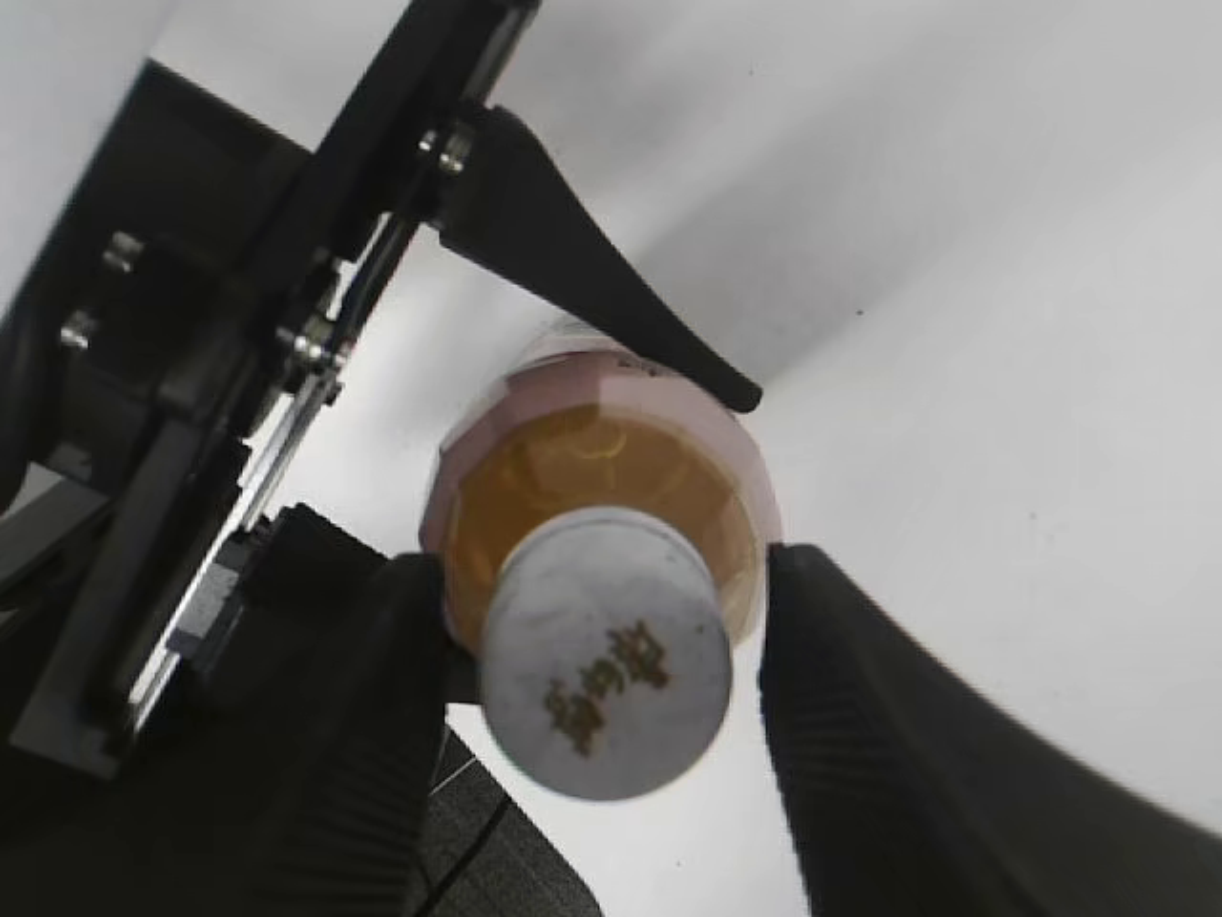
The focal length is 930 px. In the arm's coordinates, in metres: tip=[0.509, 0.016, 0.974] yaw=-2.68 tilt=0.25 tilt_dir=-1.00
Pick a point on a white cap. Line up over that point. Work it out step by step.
White cap: at (606, 660)
Where the gripper would land: (606, 621)
Offset right in the picture ~ 0.000 m
Offset up in the picture ~ 0.006 m (measured parallel to the ground, though from here the point appears below the landing spot)
Picture right, in the arm's axes = (cos(yaw), sin(yaw)) = (cos(-2.68), sin(-2.68)) = (-0.895, -0.445)
Picture up, in the arm's axes = (-sin(yaw), cos(yaw)) = (0.445, -0.895)
Move = offset right * picture right + offset up * picture up = 0.000 * (-0.895, -0.445) + 0.006 * (0.445, -0.895) = (0.003, -0.005) m
Goal = tip + move = (0.509, 0.016) + (0.003, -0.005) = (0.512, 0.011) m
Distance to move = sqrt(0.003**2 + (-0.005)**2) = 0.006 m
Lined up before the move (within 0.02 m)? 0.006 < 0.02, so yes
